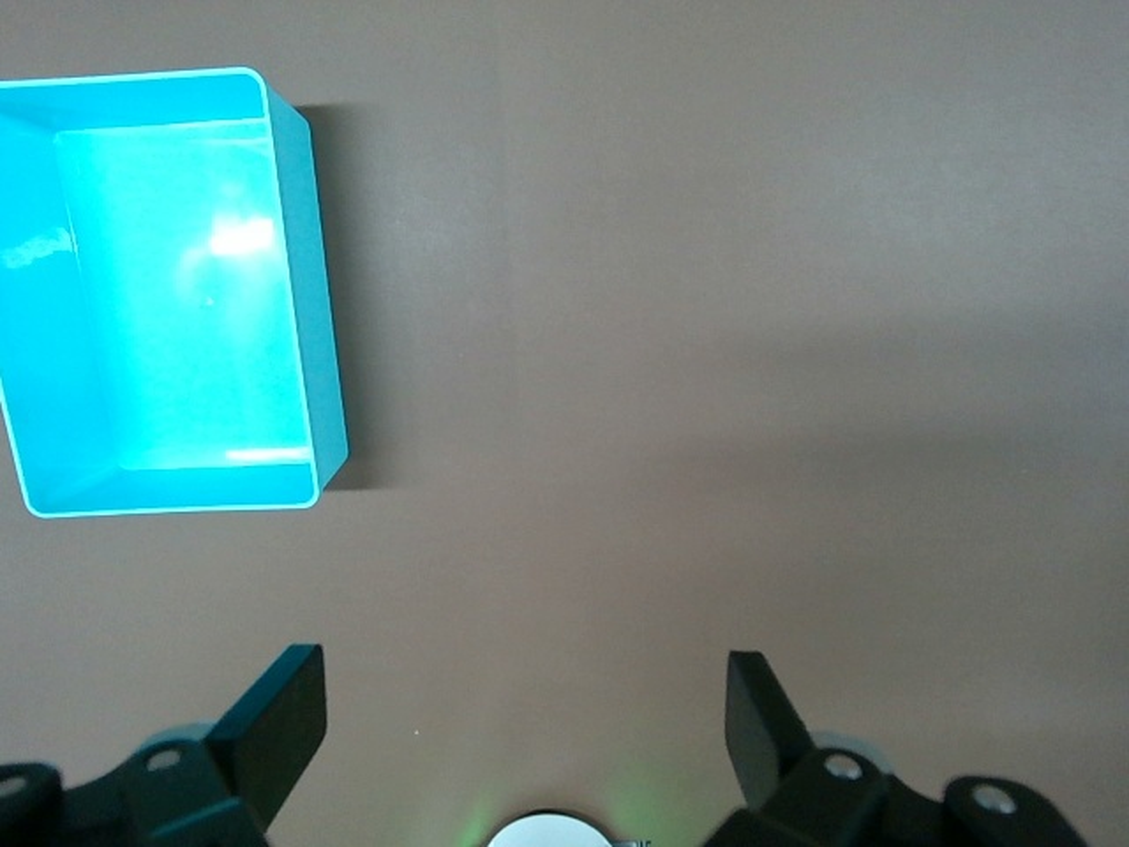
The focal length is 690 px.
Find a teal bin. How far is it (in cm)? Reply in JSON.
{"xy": [170, 357], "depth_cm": 61.2}
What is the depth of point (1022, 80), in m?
0.548
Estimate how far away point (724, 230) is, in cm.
57.8
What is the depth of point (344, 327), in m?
0.603
